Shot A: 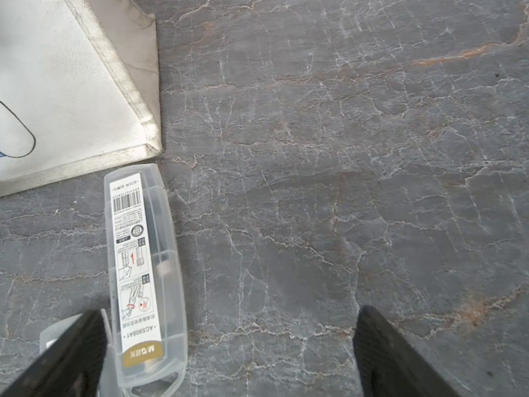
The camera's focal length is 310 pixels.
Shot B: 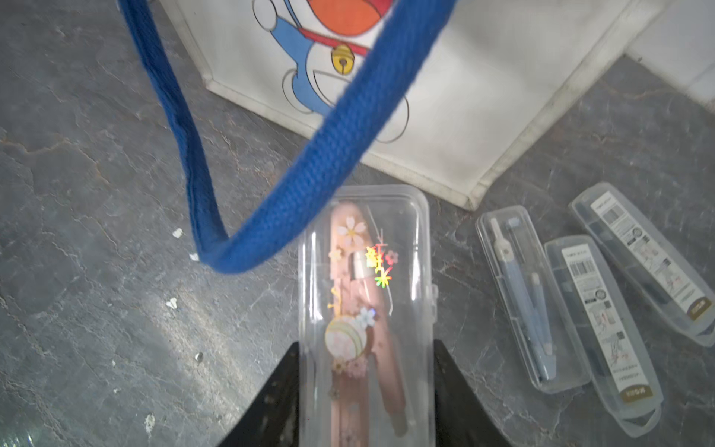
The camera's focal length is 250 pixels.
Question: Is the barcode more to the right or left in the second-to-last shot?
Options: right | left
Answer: left

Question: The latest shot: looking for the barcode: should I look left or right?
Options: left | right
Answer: right

